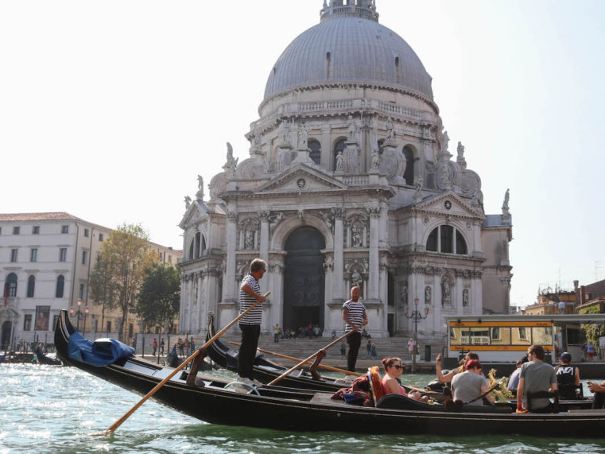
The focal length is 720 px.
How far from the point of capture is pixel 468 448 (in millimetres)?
8686

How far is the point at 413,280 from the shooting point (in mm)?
37104

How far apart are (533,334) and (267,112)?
26.7 m

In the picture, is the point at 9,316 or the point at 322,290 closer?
the point at 322,290

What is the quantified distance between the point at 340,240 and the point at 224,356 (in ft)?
78.8

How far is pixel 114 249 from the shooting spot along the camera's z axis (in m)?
50.2

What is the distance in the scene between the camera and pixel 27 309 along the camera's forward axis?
5074cm

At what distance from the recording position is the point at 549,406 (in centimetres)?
889

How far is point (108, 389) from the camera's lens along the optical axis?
19037 mm

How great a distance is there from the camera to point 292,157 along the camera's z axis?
39.9 meters

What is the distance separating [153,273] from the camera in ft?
166

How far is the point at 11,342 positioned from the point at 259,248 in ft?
66.3

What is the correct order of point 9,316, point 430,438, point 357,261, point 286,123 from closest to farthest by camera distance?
1. point 430,438
2. point 357,261
3. point 286,123
4. point 9,316

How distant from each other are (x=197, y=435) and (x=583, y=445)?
16.3 feet

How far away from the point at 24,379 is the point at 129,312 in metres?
31.6

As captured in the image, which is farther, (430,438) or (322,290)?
(322,290)

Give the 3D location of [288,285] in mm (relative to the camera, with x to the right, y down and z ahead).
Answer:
(-689, 3034, 37243)

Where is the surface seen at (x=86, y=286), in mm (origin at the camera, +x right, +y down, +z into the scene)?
(-15444, 4251, 52236)

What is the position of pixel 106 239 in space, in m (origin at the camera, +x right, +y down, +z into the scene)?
(-14.28, 0.92, 53.26)

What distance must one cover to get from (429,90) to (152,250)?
954 inches

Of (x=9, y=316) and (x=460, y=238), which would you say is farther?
(x=9, y=316)

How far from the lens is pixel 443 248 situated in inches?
1526

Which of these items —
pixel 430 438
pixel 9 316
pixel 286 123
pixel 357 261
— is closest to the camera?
pixel 430 438
